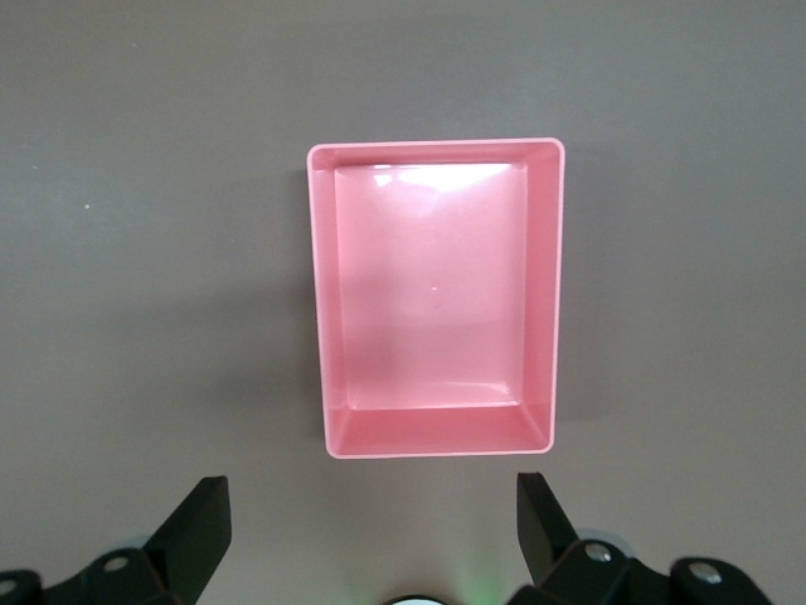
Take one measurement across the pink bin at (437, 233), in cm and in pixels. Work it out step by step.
True span ≈ 24.3 cm
Opposite edges: (316, 301), (558, 295)
Apparent span = √((558 - 316)² + (301 - 295)²) = 242 px
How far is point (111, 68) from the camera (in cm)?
52.6
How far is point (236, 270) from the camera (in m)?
0.574
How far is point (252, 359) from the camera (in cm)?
59.8
